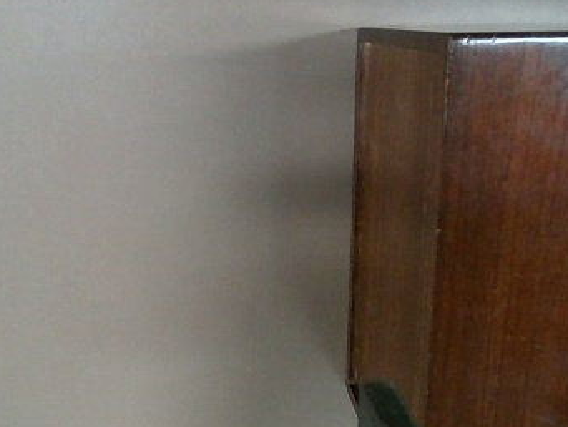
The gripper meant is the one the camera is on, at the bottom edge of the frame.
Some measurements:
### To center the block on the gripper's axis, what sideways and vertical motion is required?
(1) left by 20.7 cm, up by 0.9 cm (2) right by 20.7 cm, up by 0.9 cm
2

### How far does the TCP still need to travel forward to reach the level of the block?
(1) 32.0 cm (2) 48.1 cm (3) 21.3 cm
3

